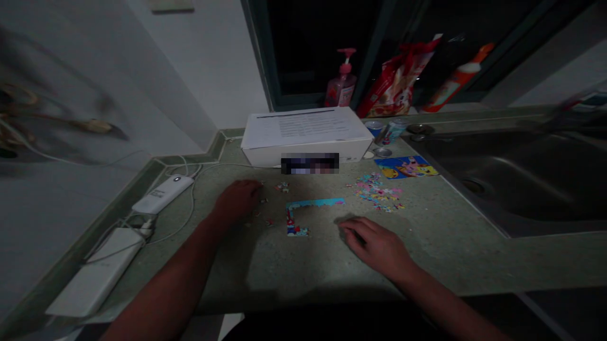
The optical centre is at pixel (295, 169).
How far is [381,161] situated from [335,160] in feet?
0.551

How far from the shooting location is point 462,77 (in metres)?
0.464

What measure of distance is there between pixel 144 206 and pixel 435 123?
1043 mm

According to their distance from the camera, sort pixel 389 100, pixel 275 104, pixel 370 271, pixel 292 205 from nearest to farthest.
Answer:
1. pixel 370 271
2. pixel 292 205
3. pixel 389 100
4. pixel 275 104

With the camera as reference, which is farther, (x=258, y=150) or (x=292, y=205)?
(x=258, y=150)

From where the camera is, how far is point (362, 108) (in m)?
0.599

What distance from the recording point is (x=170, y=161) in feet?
1.688

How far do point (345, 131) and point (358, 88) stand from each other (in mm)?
349

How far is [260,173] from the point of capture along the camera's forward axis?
469 millimetres

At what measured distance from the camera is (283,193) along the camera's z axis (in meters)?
0.406

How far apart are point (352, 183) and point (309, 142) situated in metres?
0.194

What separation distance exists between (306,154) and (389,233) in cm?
29.6

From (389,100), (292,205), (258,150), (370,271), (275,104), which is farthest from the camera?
(275,104)

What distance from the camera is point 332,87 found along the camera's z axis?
1.579 ft

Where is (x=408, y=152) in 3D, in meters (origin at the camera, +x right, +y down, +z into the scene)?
(0.380, -0.076, 0.495)

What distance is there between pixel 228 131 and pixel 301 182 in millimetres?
420

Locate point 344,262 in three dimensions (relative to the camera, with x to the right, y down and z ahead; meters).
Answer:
(0.097, 0.240, 0.288)

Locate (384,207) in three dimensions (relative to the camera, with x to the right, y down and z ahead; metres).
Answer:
(0.219, 0.123, 0.361)

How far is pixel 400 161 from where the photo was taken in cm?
46.8

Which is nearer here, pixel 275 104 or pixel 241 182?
pixel 241 182

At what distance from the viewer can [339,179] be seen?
1.408 feet

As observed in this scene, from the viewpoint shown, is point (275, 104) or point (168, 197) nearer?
point (168, 197)

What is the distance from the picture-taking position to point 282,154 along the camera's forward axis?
423 mm
